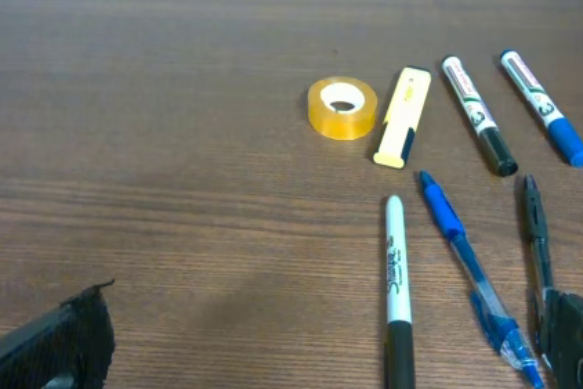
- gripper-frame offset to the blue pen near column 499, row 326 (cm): 8.5 right, 10.5 down, 10.0 forward
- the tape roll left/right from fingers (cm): 0.7 right
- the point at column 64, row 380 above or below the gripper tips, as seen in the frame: below
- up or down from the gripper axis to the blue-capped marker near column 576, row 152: down
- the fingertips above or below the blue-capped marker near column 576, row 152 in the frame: below
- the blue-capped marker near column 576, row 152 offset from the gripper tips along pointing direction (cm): 22.0
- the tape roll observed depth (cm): 36.0
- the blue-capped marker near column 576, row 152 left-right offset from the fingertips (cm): 17.4 right
